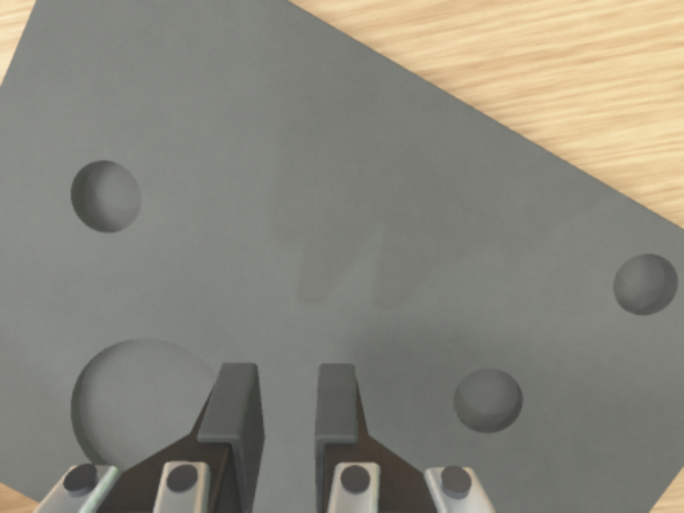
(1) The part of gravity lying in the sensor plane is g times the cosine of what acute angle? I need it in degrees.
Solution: 82
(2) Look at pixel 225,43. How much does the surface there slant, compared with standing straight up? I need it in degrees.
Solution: 90
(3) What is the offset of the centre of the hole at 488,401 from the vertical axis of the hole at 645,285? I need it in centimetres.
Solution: 5.1
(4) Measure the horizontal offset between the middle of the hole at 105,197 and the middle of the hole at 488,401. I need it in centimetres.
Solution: 11.8
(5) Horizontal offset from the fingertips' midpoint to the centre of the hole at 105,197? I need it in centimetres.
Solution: 6.9
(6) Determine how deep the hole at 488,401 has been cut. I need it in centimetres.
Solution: 0.4
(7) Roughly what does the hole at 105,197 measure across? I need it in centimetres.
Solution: 1.9
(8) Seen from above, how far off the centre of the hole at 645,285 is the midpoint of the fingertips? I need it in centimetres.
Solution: 9.2
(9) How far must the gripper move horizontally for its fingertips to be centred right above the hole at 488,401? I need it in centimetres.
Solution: 5.2
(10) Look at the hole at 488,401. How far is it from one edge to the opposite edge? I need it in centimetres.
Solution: 1.9
